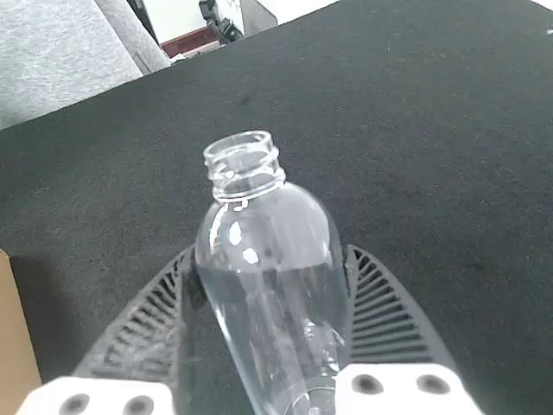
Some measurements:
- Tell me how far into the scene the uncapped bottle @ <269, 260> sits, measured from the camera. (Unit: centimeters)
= 11.0
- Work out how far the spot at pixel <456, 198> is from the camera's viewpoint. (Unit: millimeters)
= 273
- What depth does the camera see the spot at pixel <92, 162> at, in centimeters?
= 35.4
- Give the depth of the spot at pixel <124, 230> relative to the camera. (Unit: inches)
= 11.9
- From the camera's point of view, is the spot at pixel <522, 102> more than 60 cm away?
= no
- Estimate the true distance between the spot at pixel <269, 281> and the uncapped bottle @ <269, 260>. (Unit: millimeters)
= 6
